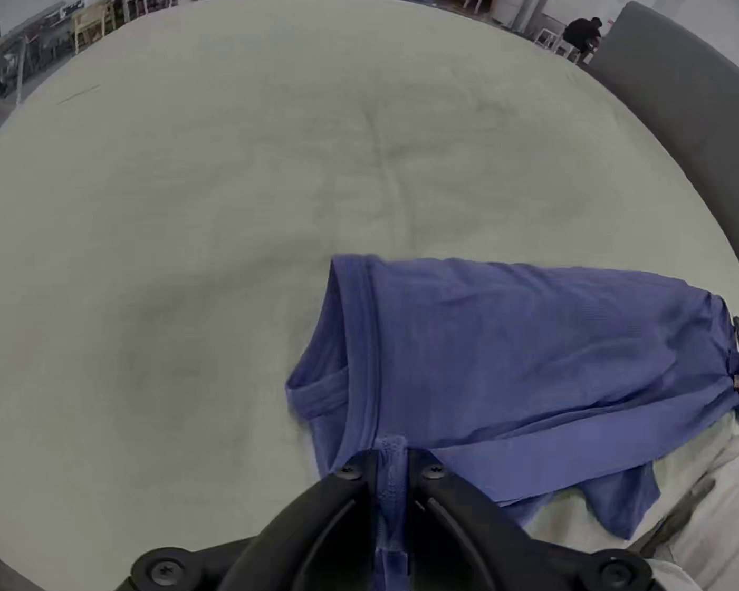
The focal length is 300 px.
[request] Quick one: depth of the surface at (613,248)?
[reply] ~217 millimeters
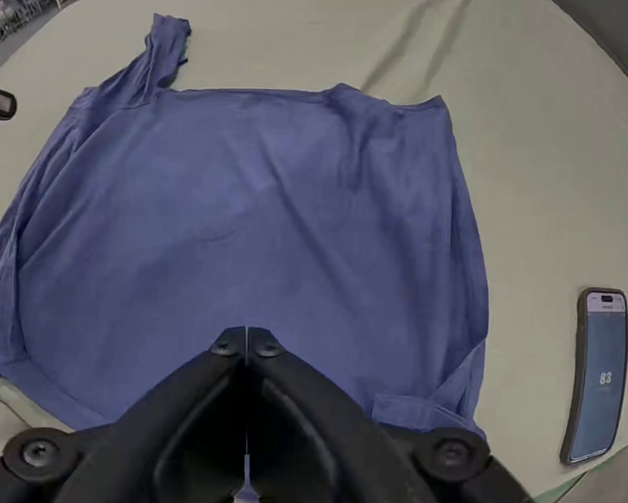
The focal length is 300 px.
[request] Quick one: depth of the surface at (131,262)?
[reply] ~225 millimeters
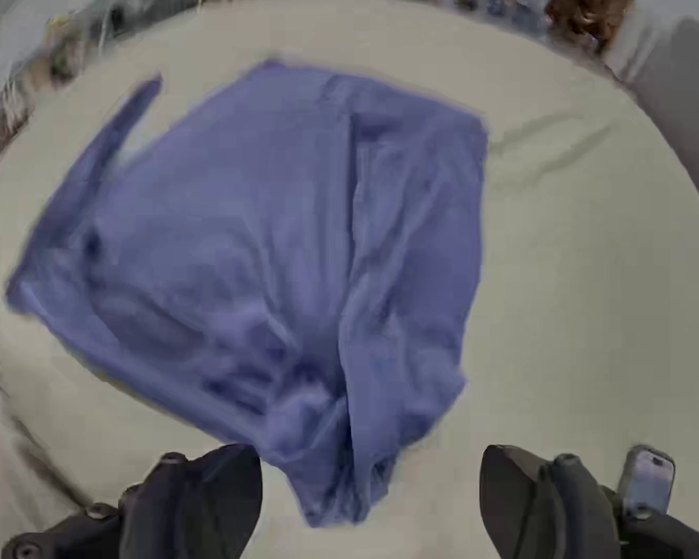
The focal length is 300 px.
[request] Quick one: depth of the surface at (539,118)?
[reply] ~308 millimeters
